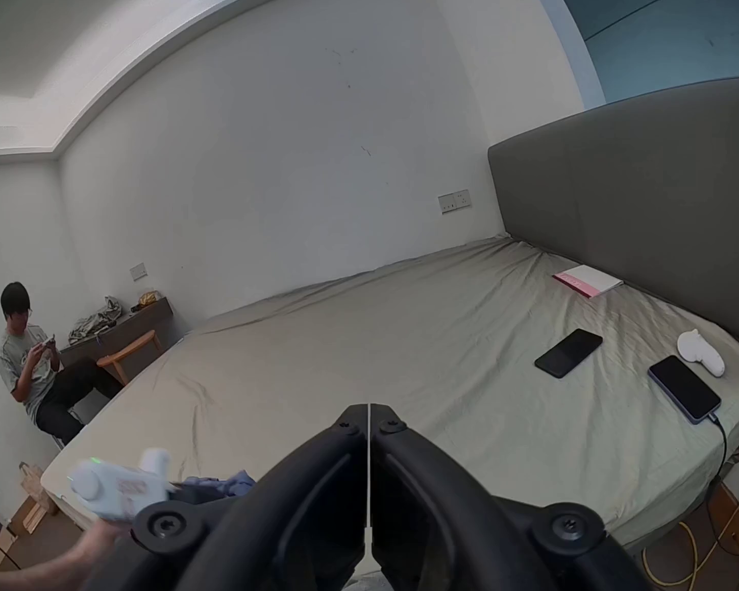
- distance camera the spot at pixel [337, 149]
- 142.2 centimeters
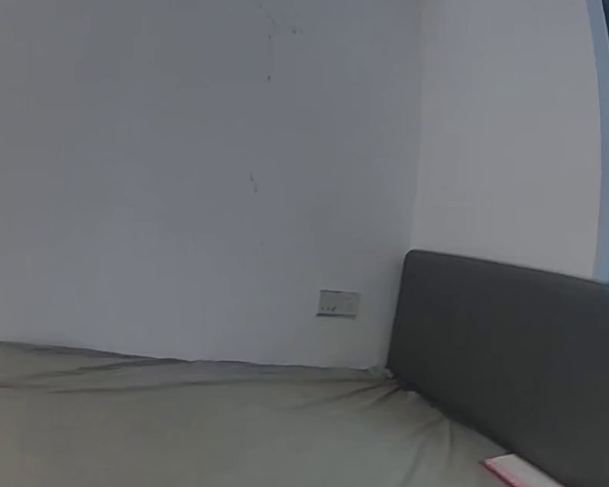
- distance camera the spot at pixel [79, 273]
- 126.8 centimeters
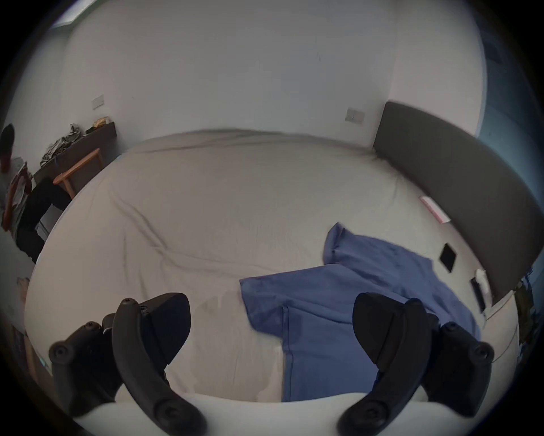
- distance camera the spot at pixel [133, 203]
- 39.3 centimeters
